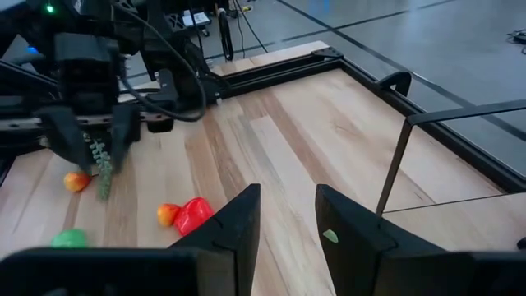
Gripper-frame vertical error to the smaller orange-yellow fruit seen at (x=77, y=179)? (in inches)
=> 5.6 down
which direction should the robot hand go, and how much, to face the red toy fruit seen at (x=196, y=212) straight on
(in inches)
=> 4.0 to the left, 5.9 down
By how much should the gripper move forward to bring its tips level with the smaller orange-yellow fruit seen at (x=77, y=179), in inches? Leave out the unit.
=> 11.4
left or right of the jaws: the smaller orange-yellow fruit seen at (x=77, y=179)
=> left
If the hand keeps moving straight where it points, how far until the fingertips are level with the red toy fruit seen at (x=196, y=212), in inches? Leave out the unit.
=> 8.2
